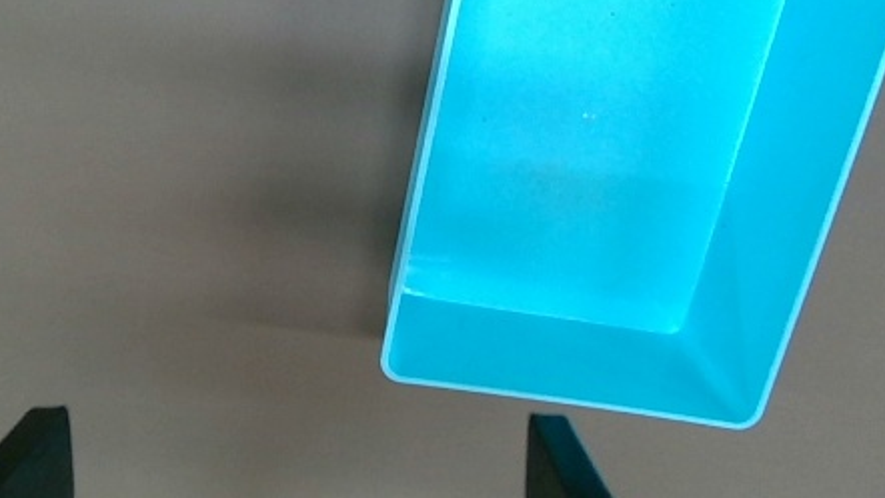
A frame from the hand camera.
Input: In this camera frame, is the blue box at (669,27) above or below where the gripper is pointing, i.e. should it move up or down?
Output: Up
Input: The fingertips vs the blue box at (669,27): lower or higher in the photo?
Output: Lower
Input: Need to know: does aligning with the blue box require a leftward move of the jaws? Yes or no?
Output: No
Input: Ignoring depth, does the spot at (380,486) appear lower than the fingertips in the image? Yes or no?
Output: Yes
